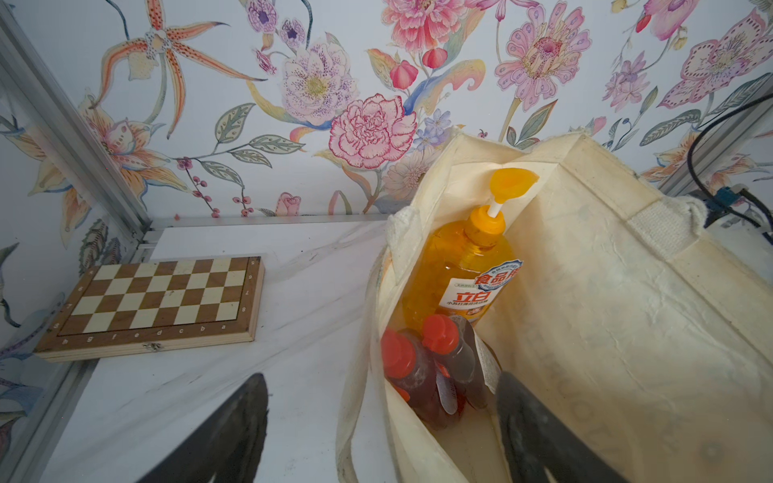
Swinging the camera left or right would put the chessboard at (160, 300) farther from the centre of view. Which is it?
Right.
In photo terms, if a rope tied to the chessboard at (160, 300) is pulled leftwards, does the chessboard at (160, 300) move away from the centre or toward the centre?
Away from the centre.
